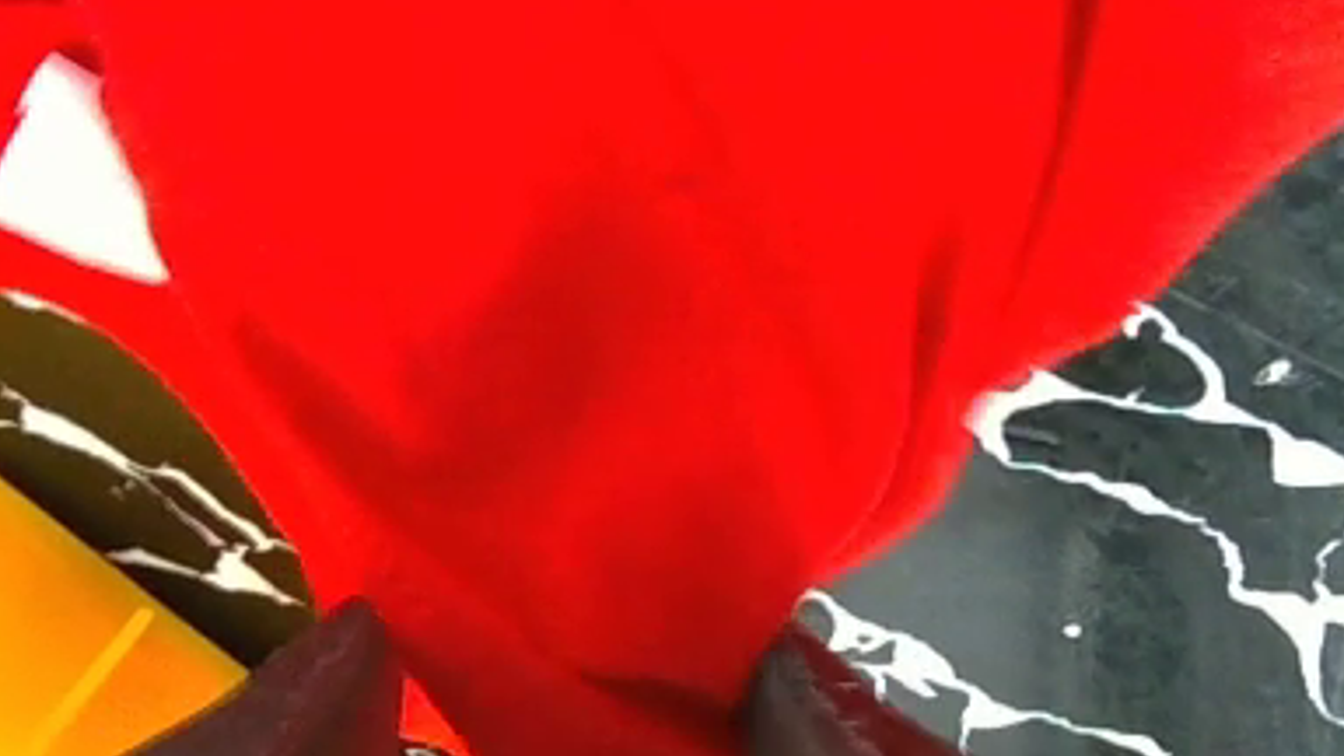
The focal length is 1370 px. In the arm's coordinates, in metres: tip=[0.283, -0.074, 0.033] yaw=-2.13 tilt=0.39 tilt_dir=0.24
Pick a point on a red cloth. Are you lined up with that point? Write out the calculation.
Red cloth: pixel (670, 50)
Going straight down, the gripper lands at: (568, 644)
Error right in the picture ~ 0.005 m
Error up in the picture ~ 0.061 m
Picture right, in the arm's axes = (cos(yaw), sin(yaw)) = (cos(-2.13), sin(-2.13)) = (-0.531, -0.848)
Picture up, in the arm's axes = (-sin(yaw), cos(yaw)) = (0.848, -0.531)
Move = error right * picture right + error up * picture up = 0.005 * (-0.531, -0.848) + 0.061 * (0.848, -0.531) = (0.049, -0.037) m
Target = tip + move = (0.283, -0.074) + (0.049, -0.037) = (0.332, -0.111) m
Distance to move = sqrt(0.049**2 + (-0.037)**2) = 0.061 m
Lined up (within 0.02 m)? 0.061 >= 0.02, so no
